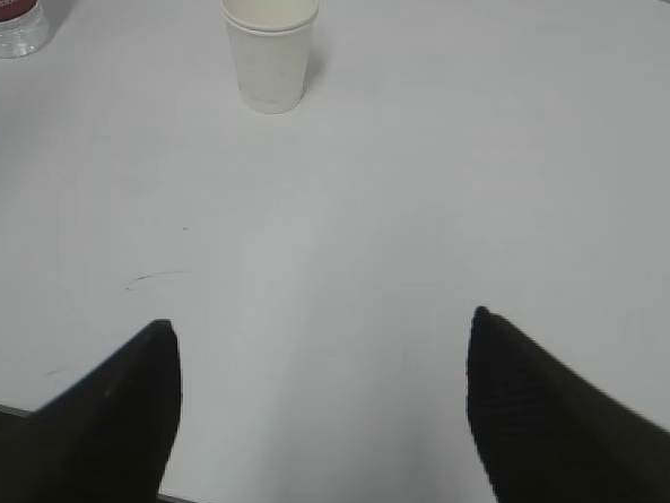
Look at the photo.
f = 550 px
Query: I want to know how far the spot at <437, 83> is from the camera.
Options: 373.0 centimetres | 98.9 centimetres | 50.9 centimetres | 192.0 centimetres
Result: 50.9 centimetres
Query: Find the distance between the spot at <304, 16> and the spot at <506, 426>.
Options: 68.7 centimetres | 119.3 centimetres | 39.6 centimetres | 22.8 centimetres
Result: 39.6 centimetres
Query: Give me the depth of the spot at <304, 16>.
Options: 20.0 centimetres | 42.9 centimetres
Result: 42.9 centimetres
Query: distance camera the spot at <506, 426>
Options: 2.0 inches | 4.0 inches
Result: 4.0 inches
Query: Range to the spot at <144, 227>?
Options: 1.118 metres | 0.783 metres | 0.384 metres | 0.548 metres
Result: 0.384 metres
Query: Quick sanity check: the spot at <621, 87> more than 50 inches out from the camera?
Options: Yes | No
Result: No
